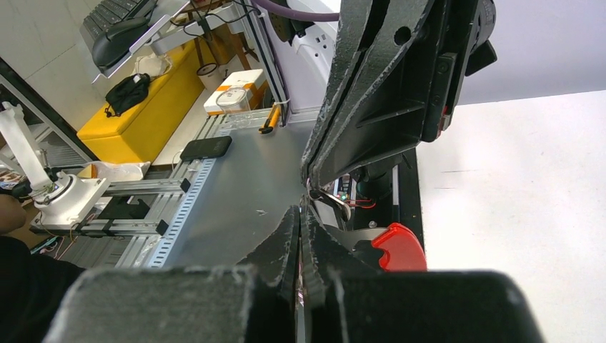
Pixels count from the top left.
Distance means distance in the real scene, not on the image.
<question>Judging from the image, how far is point column 544, row 171 from point column 526, row 234?</question>
<answer>about 144 mm</answer>
<question>depth check: point column 544, row 171 vs point column 234, row 123, which is farther</question>
<answer>point column 234, row 123</answer>
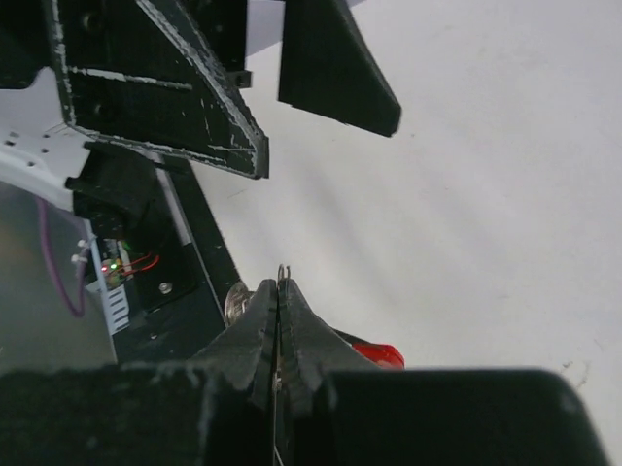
<question>Judging from the image, how far is point column 337, row 181 from point column 15, row 46?</question>
<answer>about 362 mm</answer>
<question>depth check: point column 617, row 120 vs point column 375, row 439, which is farther</question>
<answer>point column 617, row 120</answer>
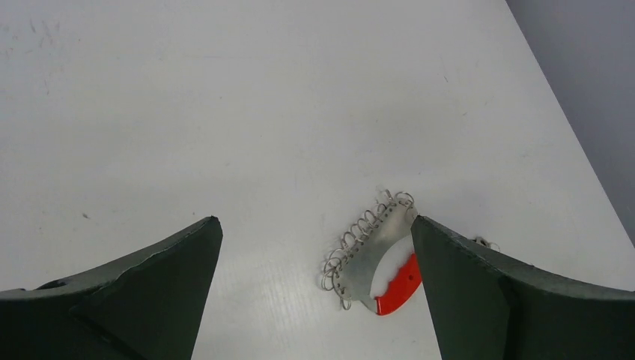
<question>Judging from the image, how far is point column 228, row 18 from point column 93, row 145?</question>
<answer>about 235 mm</answer>
